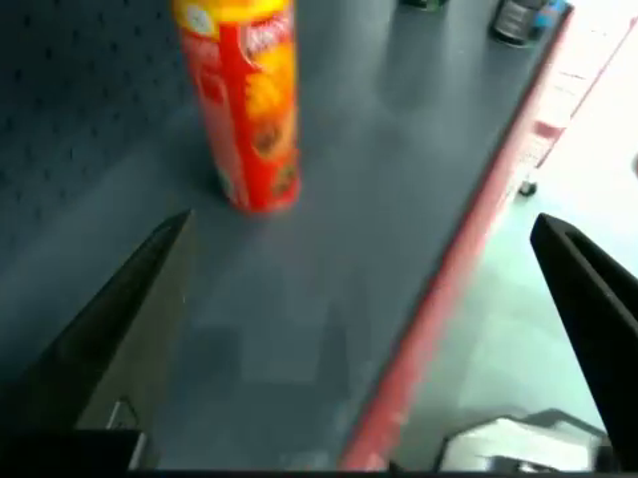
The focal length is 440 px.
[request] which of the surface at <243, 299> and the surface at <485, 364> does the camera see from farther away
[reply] The surface at <485, 364>.
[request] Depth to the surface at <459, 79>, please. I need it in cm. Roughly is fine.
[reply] About 46 cm.
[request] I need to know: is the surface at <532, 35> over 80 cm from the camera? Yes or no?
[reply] No.
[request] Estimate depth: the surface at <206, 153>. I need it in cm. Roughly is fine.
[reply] About 41 cm.
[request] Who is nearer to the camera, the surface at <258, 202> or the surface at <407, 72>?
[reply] The surface at <258, 202>.
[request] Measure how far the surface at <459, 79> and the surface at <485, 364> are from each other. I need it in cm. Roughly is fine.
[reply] About 100 cm.
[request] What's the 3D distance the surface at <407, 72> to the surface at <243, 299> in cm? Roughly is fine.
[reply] About 30 cm.
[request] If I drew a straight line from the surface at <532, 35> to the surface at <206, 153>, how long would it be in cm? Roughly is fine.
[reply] About 39 cm.
